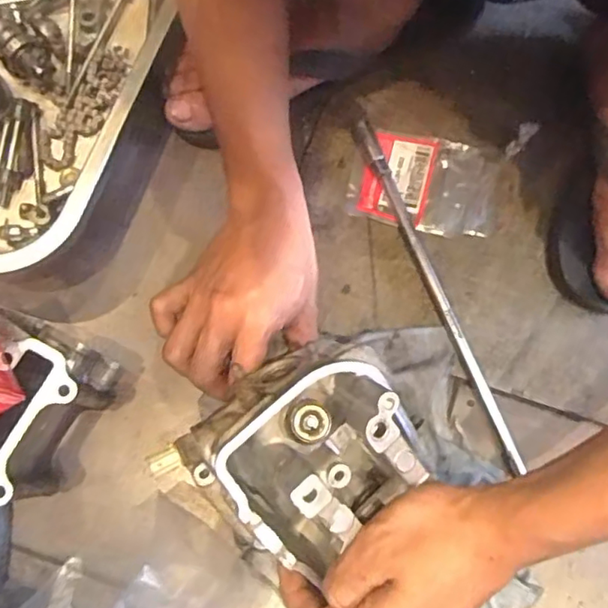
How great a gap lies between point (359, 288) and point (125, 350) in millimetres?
177

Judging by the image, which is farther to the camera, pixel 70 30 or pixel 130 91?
pixel 70 30

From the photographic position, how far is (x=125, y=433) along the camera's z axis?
40.8 cm

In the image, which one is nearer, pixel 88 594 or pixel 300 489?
pixel 300 489

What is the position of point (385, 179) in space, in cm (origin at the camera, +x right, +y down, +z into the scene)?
(6.2, -9.5, 44.5)

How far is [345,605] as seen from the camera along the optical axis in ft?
0.94

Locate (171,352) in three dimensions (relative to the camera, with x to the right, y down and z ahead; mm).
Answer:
(-85, 31, 374)

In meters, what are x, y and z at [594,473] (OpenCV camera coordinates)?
(0.129, 0.075, 0.258)

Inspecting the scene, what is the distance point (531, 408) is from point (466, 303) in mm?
88

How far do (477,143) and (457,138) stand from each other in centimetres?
1.6

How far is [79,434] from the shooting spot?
1.335 feet

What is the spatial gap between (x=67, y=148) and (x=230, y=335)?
22.0 centimetres

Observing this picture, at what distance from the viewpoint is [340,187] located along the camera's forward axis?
0.45 metres

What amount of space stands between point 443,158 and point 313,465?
272 millimetres

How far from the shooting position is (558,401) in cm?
41.5

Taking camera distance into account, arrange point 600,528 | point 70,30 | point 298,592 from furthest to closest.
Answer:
point 70,30
point 298,592
point 600,528

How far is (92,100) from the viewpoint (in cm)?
46.8

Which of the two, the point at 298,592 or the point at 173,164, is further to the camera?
the point at 173,164

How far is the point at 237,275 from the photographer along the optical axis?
0.37 m

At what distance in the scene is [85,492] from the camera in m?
0.40

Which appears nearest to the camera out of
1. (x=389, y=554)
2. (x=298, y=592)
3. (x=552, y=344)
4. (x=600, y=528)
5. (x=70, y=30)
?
(x=600, y=528)

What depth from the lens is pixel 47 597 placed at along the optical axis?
1.228ft

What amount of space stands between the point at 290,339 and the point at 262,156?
0.12 meters
